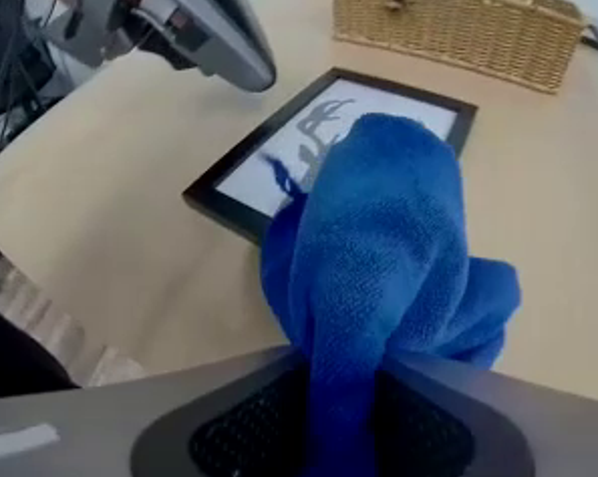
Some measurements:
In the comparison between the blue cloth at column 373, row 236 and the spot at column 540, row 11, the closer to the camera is the blue cloth at column 373, row 236.
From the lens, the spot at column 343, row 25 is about 33.6 cm away.
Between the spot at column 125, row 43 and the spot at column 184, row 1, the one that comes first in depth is the spot at column 184, row 1.
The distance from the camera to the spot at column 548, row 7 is 23.9 cm.
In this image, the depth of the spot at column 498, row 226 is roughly 16.8 cm.
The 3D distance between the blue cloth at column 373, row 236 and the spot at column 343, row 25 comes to 36.5 cm.
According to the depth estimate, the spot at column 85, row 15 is 13.9 cm from the camera.
